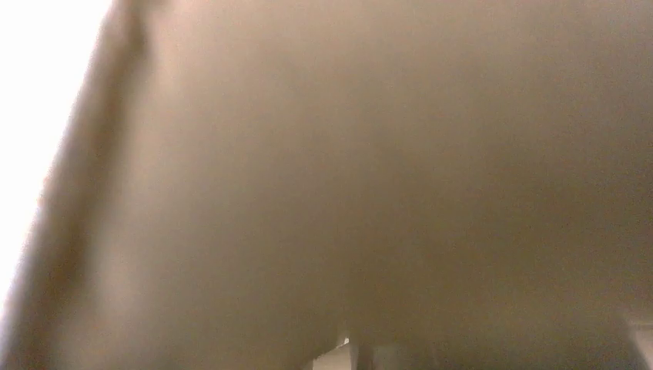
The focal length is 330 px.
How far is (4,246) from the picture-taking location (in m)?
0.146
